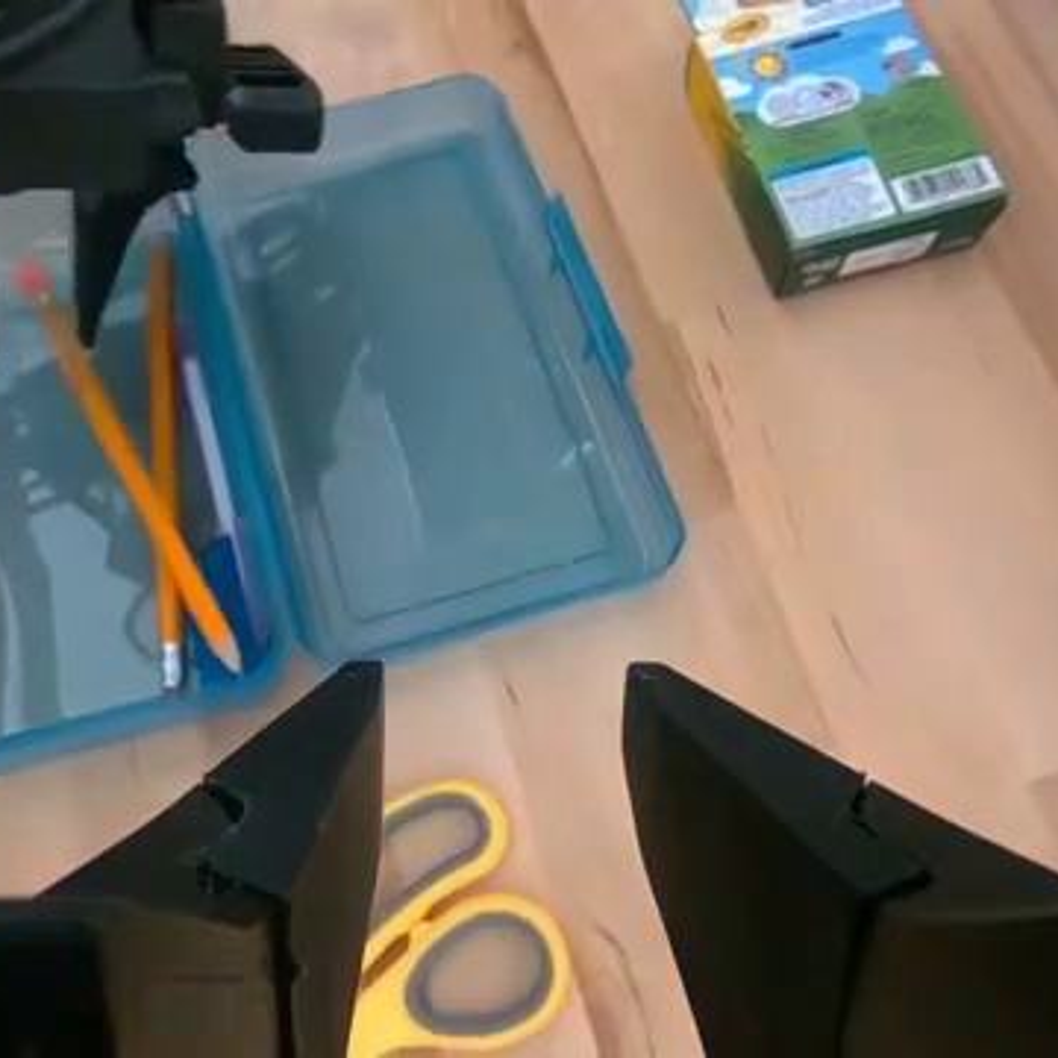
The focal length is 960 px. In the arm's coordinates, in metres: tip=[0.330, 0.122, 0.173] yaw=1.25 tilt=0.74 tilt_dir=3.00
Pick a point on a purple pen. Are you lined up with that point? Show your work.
Purple pen: pixel (216, 480)
Spot straight below the gripper: (555, 819)
Error right in the picture ≈ -0.112 m
Error up in the picture ≈ 0.113 m
Picture right, in the arm's axes = (cos(yaw), sin(yaw)) = (cos(1.25), sin(1.25)) = (0.315, 0.949)
Picture up, in the arm's axes = (-sin(yaw), cos(yaw)) = (-0.949, 0.315)
Move = error right · picture right + error up · picture up = -0.112 · (0.315, 0.949) + 0.113 · (-0.949, 0.315) = (-0.143, -0.071) m
New position = tip + move = (0.330, 0.122) + (-0.143, -0.071) = (0.187, 0.051) m
Distance to move = √((-0.143)² + (-0.071)²) = 0.160 m
Lined up (within 0.02 m)? 0.160 ≥ 0.02, so no
